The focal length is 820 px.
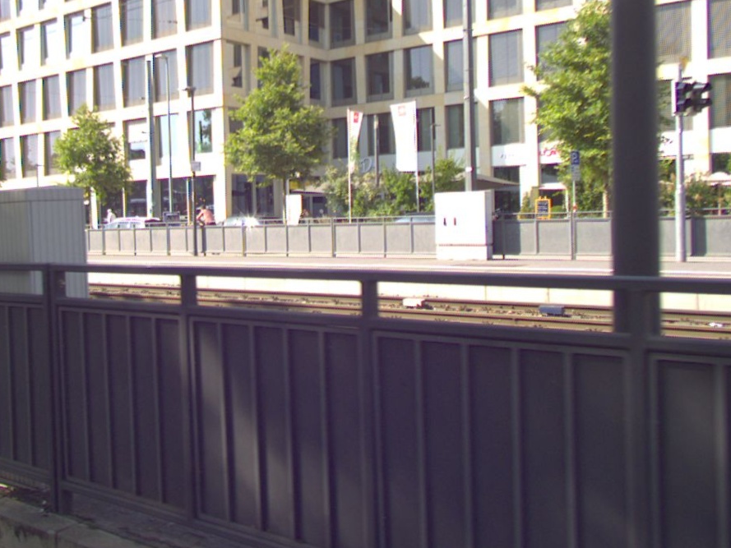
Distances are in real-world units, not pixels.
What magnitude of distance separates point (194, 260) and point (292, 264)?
37 centimetres

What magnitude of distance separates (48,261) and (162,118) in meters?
46.3

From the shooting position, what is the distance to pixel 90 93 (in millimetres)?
50332

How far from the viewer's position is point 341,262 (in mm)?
2319

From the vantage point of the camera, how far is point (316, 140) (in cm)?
3462

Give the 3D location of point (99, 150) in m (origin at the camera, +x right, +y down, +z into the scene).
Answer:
(-13.78, -6.22, 40.88)

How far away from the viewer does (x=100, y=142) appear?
4097 centimetres

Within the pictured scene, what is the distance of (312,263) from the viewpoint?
7.78 ft

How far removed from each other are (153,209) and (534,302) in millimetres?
39156

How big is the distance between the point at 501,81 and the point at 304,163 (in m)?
19.1

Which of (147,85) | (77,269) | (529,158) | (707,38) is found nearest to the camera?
(77,269)

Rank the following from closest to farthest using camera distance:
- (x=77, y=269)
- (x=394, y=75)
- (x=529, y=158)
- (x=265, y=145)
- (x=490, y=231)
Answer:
(x=77, y=269), (x=490, y=231), (x=265, y=145), (x=529, y=158), (x=394, y=75)

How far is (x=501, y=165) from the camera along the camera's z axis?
48.5 meters

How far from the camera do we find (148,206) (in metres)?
48.2

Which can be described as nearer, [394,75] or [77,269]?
[77,269]

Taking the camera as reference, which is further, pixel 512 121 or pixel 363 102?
pixel 363 102

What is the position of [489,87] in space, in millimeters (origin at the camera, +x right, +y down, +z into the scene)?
(6930, -10420, 48526)

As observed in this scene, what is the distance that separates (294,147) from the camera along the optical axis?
32866mm

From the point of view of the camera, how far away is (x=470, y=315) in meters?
11.3

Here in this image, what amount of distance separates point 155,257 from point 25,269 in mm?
874

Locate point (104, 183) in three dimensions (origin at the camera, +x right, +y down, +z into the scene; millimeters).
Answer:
(-13363, -4498, 40534)

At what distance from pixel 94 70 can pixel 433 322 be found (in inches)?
1765

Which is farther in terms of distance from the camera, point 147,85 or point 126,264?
point 147,85
